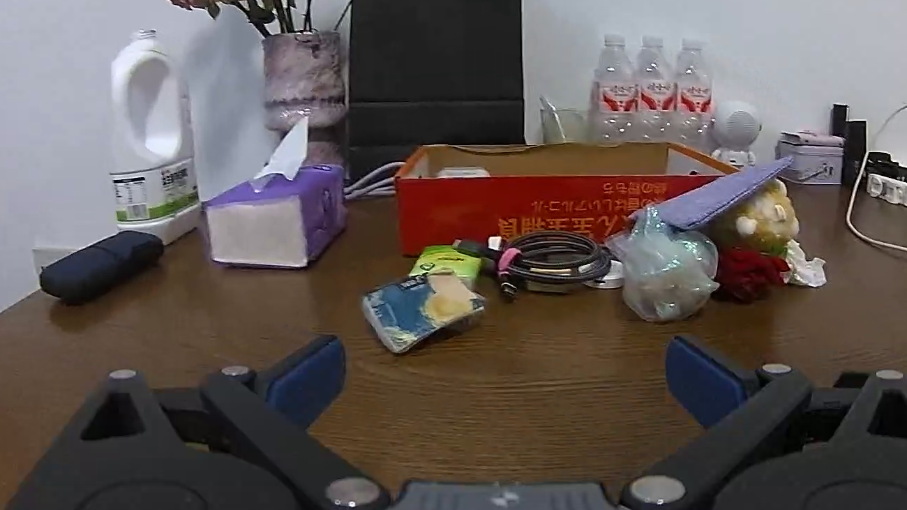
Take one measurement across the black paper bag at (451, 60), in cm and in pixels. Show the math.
True span ≈ 24.8 cm
Opposite edges: (348, 63), (523, 59)
Span in the image = √((523 - 348)² + (63 - 59)²) = 175 px
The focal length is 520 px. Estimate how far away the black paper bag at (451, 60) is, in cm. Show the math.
Distance = focal length × true span / span in the image = 520 × 24.8 / 175 = 73.7 cm
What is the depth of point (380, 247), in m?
0.49
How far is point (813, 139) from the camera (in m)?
0.75
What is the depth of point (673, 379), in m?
0.13
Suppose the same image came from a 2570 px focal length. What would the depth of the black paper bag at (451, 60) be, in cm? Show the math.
Distance = focal length × true span / span in the image = 2570 × 24.8 / 175 = 364.2 cm
